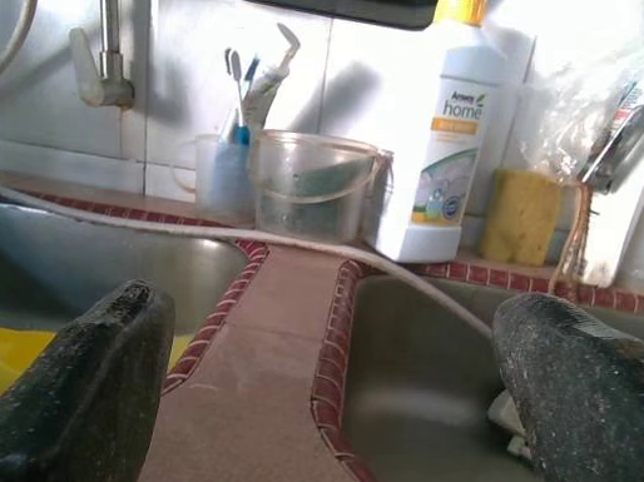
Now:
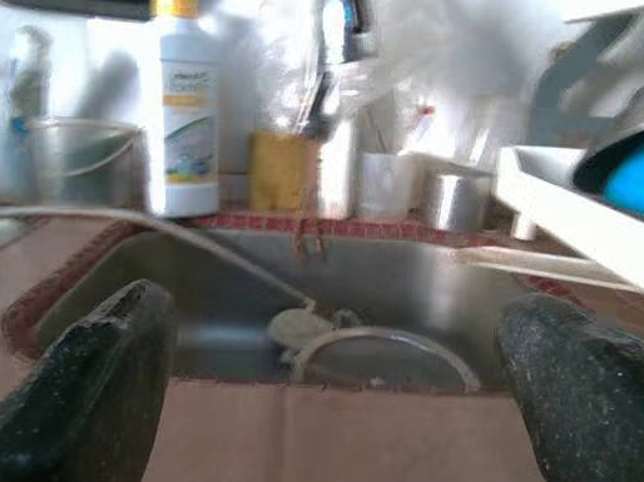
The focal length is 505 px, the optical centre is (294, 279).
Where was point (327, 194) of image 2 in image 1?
[593, 254]
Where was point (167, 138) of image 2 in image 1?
[425, 169]
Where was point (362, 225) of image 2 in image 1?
[632, 298]
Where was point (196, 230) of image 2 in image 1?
[429, 280]
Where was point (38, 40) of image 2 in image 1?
[289, 41]
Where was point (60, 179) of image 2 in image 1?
[287, 204]
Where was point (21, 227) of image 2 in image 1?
[229, 251]
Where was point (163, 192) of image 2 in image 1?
[403, 231]
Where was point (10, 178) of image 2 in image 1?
[218, 194]
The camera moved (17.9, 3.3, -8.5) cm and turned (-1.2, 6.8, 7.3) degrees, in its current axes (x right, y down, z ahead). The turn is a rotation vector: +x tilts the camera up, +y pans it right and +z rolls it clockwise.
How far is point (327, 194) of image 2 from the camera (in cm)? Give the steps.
Same point in image 1: (593, 254)
Lens distortion: small
Corrected for the turn = (593, 254) rotated by (1.2, -6.8, -7.3) degrees = (512, 213)
Disparity in x = 512 - 327 = 185 px
Pixels from centre = 512 - 294 = 218 px
Depth = (focal length * move right - pixels from centre * move ahead) / disparity = (505 * 17.9 - 218 * (-8.5)) / 185 = (9039.5 - (-1853)) / 185 = 10892.5 / 185 = 58.9 cm
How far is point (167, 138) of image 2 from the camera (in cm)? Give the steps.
Same point in image 1: (425, 169)
Lens distortion: small
Corrected for the turn = (425, 169) rotated by (1.2, -6.8, -7.3) degrees = (348, 149)
Disparity in x = 348 - 167 = 181 px
Pixels from centre = 348 - 294 = 54 px
Depth = (focal length * move right - pixels from centre * move ahead) / disparity = (505 * 17.9 - 54 * (-8.5)) / 181 = (9039.5 - (-459)) / 181 = 9498.5 / 181 = 52.5 cm
